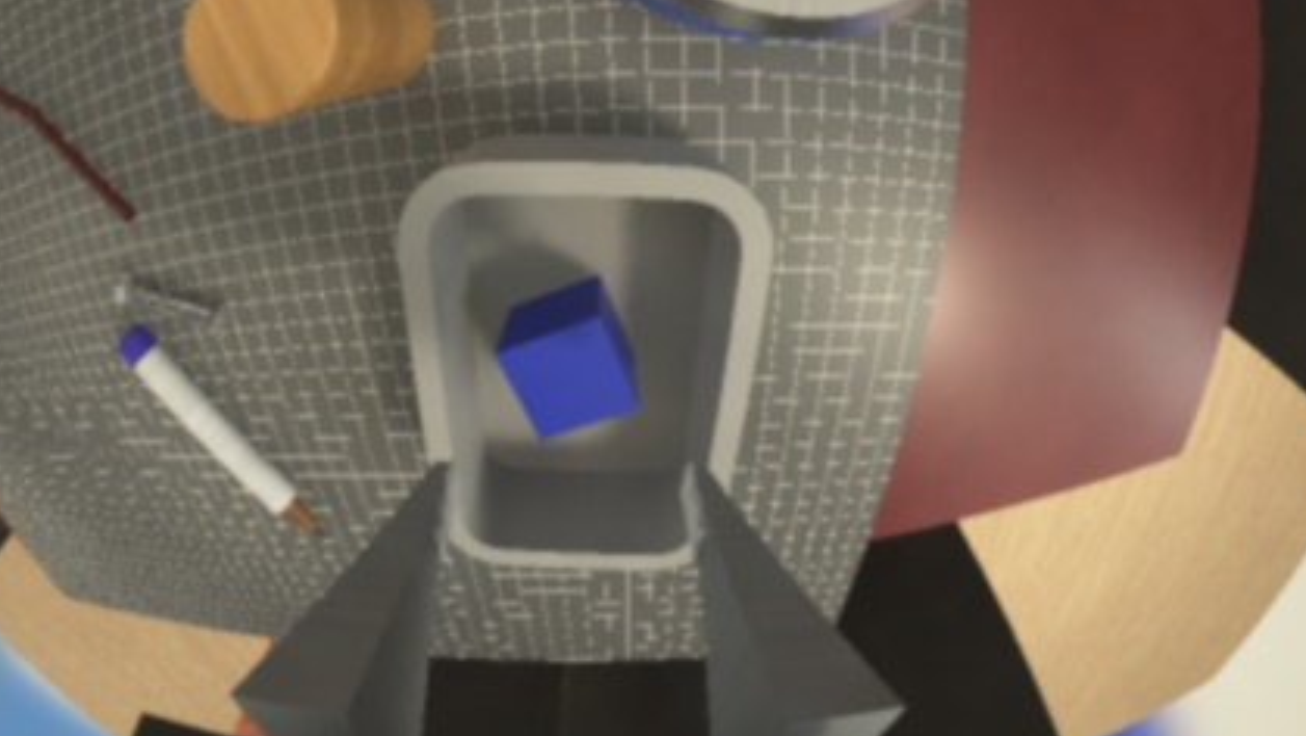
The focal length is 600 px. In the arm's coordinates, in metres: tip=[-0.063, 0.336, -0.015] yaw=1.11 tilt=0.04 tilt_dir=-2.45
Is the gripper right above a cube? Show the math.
Cube: pixel (568, 360)
Where the gripper would land: (578, 376)
Offset right in the image ≈ -0.002 m
Offset up in the image ≈ 0.004 m
Image right, in the arm's axes = (cos(yaw), sin(yaw)) = (cos(1.11), sin(1.11)) = (0.445, 0.896)
Image up, in the arm's axes = (-sin(yaw), cos(yaw)) = (-0.896, 0.445)
Move = offset right × image right + offset up × image up = -0.002 × (0.445, 0.896) + 0.004 × (-0.896, 0.445) = (-0.004, 0.000) m
Goal = tip + move = (-0.063, 0.336) + (-0.004, 0.000) = (-0.067, 0.336) m
Length of the move = √((-0.004)² + 0.000²) = 0.004 m
Lined up (within 0.02 m)? 0.004 < 0.02, so yes
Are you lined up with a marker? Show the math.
Marker: pixel (213, 428)
Where the gripper would land: (578, 376)
Offset right in the image ≈ -0.118 m
Offset up in the image ≈ -0.034 m
Image right, in the arm's axes = (cos(yaw), sin(yaw)) = (cos(1.11), sin(1.11)) = (0.445, 0.896)
Image up, in the arm's axes = (-sin(yaw), cos(yaw)) = (-0.896, 0.445)
Move = offset right × image right + offset up × image up = -0.118 × (0.445, 0.896) + (-0.034) × (-0.896, 0.445) = (-0.022, -0.121) m
Goal = tip + move = (-0.063, 0.336) + (-0.022, -0.121) = (-0.085, 0.215) m
Length of the move = √((-0.022)² + (-0.121)²) = 0.123 m
Lined up (within 0.02 m)? 0.123 ≥ 0.02, so no
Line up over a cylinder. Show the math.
Cylinder: pixel (300, 32)
Where the gripper would land: (578, 376)
Offset right in the image ≈ -0.041 m
Offset up in the image ≈ 0.074 m
Image right, in the arm's axes = (cos(yaw), sin(yaw)) = (cos(1.11), sin(1.11)) = (0.445, 0.896)
Image up, in the arm's axes = (-sin(yaw), cos(yaw)) = (-0.896, 0.445)
Move = offset right × image right + offset up × image up = -0.041 × (0.445, 0.896) + 0.074 × (-0.896, 0.445) = (-0.085, -0.004) m
Goal = tip + move = (-0.063, 0.336) + (-0.085, -0.004) = (-0.148, 0.332) m
Length of the move = √((-0.085)² + (-0.004)²) = 0.085 m
Already lined up (within 0.02 m)? 0.085 ≥ 0.02, so no
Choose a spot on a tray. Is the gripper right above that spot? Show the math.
Tray: pixel (656, 304)
Where the gripper would land: (578, 376)
Offset right in the image ≈ 0.017 m
Offset up in the image ≈ 0.008 m
Image right, in the arm's axes = (cos(yaw), sin(yaw)) = (cos(1.11), sin(1.11)) = (0.445, 0.896)
Image up, in the arm's axes = (-sin(yaw), cos(yaw)) = (-0.896, 0.445)
Move = offset right × image right + offset up × image up = 0.017 × (0.445, 0.896) + 0.008 × (-0.896, 0.445) = (0.000, 0.019) m
Goal = tip + move = (-0.063, 0.336) + (0.000, 0.019) = (-0.063, 0.355) m
Length of the move = √(0.000² + 0.019²) = 0.019 m
Lined up (within 0.02 m)? 0.019 < 0.02, so yes
